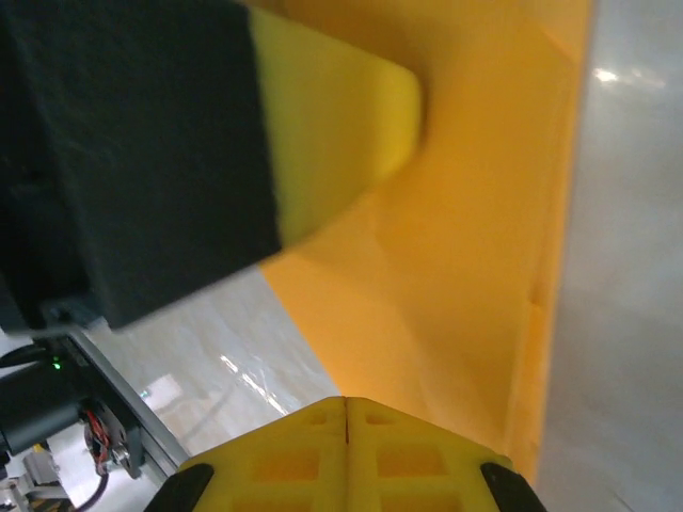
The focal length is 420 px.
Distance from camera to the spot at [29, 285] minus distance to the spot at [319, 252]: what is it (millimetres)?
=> -47
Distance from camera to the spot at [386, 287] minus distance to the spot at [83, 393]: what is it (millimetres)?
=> -233
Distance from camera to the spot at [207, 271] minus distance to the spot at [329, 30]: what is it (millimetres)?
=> -27
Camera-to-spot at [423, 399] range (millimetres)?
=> 112
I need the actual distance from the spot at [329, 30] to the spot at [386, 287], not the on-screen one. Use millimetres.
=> 63
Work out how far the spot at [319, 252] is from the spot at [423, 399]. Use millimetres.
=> 49
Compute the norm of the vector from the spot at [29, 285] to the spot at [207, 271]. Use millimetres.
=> 34
